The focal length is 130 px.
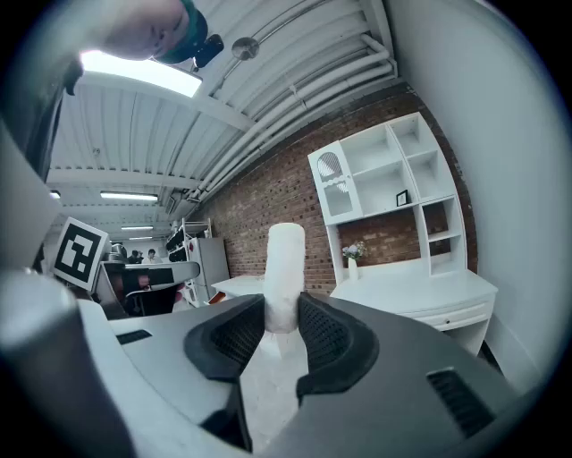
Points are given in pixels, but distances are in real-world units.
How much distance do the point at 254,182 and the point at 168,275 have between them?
198.7 cm

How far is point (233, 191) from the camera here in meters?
2.284

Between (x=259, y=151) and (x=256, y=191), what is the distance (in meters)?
0.610

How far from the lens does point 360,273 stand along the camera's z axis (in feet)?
3.496

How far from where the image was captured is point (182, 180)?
232.5 cm

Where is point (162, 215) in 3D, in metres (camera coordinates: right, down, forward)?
(-4.063, -0.350, 3.596)

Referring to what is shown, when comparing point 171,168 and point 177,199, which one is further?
point 177,199

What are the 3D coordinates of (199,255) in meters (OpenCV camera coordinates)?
(-1.372, 0.486, 1.966)

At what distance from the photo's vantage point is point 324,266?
1355mm

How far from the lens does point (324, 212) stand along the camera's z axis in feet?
3.393

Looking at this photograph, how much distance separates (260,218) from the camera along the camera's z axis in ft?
6.205

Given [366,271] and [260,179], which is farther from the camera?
[260,179]

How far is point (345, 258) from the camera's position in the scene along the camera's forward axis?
1.210 metres

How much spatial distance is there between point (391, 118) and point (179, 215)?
5.044 metres

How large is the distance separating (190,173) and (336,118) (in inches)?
106.06

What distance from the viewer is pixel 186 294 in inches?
98.41

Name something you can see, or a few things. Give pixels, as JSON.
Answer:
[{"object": "desk", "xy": [421, 289]}]
